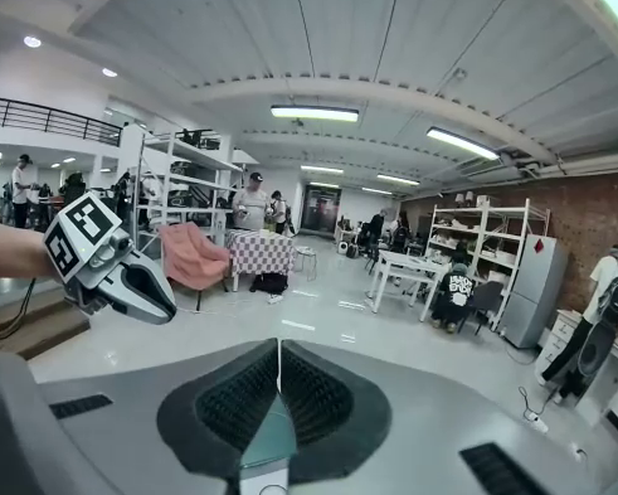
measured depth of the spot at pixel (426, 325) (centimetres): 353
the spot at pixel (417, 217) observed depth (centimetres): 911
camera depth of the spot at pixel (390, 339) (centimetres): 295
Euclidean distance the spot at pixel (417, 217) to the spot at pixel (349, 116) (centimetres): 746
